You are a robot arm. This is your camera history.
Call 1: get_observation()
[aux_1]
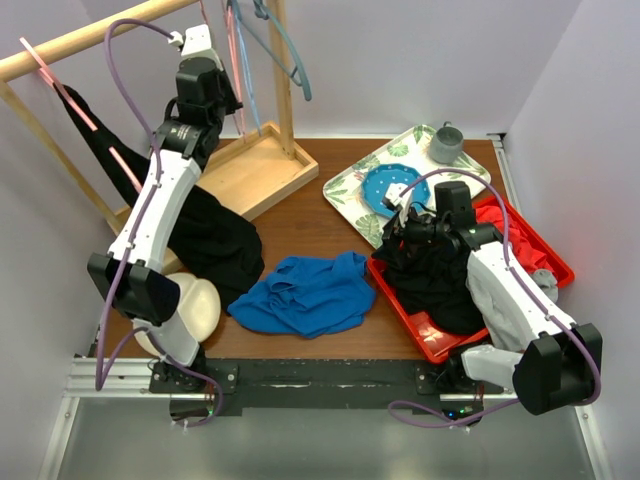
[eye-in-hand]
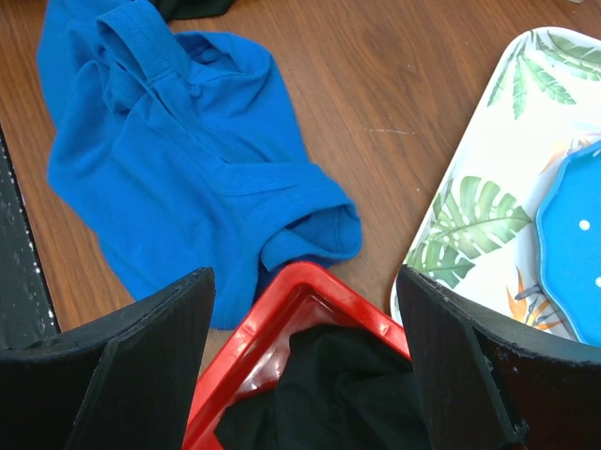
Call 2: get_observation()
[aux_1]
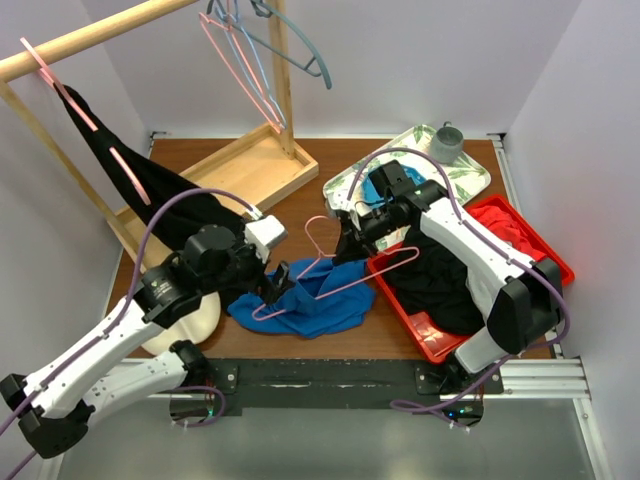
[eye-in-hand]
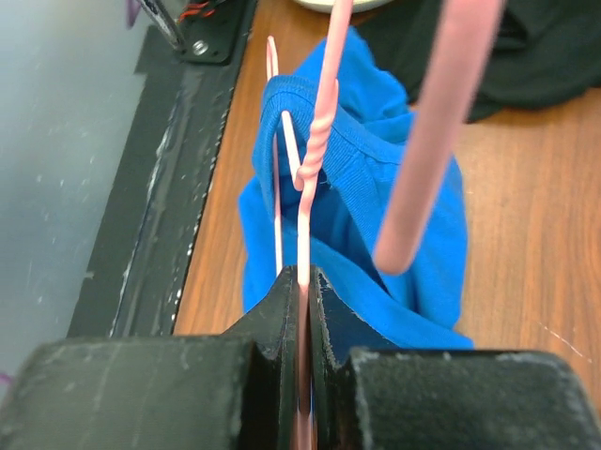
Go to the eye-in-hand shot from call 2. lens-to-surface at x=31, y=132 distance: 17.2 in
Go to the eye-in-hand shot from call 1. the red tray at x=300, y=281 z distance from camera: 9.2 in
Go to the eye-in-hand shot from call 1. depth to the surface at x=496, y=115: 12.6 in
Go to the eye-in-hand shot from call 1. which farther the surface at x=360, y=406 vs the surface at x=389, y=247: the surface at x=389, y=247
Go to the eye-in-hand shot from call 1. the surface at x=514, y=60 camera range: 12.7 in
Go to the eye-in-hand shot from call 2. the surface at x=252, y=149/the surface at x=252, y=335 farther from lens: the surface at x=252, y=149
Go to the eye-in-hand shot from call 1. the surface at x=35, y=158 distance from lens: 13.7 in
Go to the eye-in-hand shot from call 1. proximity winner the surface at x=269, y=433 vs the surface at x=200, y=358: the surface at x=200, y=358
